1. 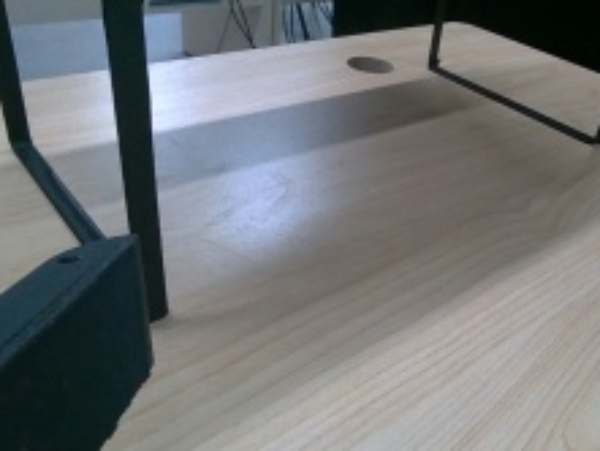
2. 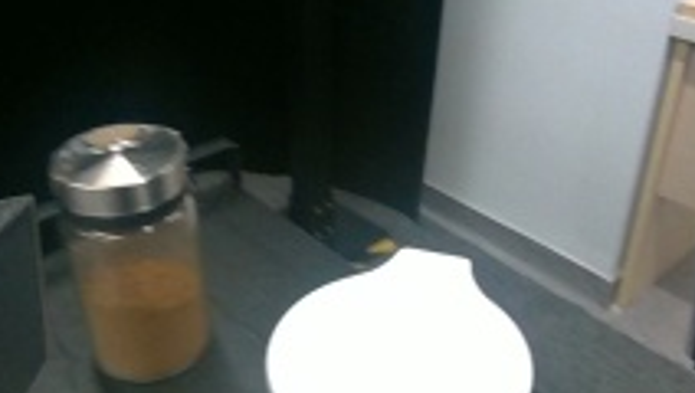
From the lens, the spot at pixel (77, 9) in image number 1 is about 158.8 centimeters away.
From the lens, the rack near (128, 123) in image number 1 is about 24.4 centimeters away.
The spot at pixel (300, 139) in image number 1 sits 51.1 centimeters from the camera.
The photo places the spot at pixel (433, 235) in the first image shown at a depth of 40.3 centimeters.
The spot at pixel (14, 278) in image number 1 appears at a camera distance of 33.7 centimeters.
